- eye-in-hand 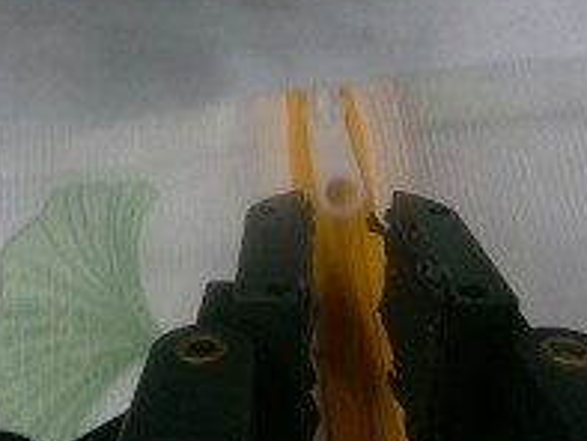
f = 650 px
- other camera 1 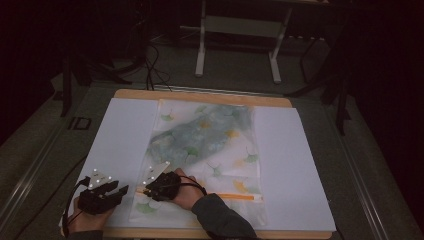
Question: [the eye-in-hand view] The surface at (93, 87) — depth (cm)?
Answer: 13.9 centimetres

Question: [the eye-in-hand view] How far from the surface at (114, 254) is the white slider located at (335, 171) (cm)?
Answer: 4.5 centimetres

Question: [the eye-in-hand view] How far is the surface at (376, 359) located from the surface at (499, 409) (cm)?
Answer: 2.5 centimetres

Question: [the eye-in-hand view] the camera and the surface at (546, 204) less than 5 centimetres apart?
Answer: nope

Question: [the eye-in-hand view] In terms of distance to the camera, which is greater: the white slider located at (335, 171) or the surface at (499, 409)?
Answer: the white slider located at (335, 171)

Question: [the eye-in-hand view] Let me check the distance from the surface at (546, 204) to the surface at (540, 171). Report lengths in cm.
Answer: 1.2 centimetres

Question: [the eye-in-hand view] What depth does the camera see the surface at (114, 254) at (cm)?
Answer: 12.3 centimetres

